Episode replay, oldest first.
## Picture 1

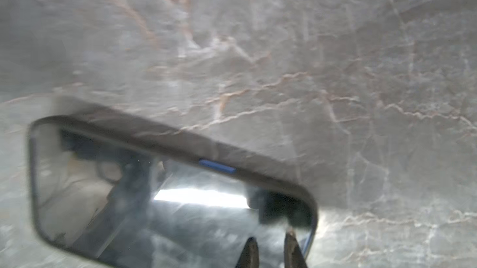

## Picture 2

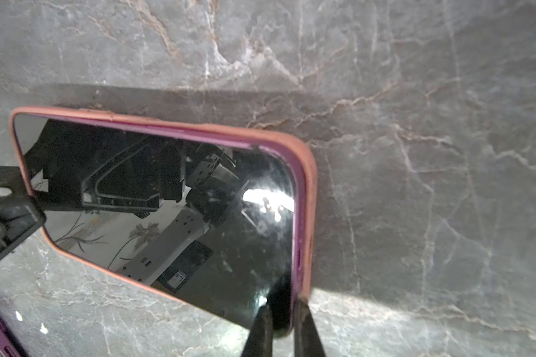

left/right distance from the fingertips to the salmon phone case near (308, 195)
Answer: right 1.0 cm
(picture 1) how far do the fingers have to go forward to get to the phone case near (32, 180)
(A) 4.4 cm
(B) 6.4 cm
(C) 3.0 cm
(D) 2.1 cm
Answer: A
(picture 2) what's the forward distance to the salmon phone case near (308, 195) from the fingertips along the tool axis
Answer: 1.5 cm
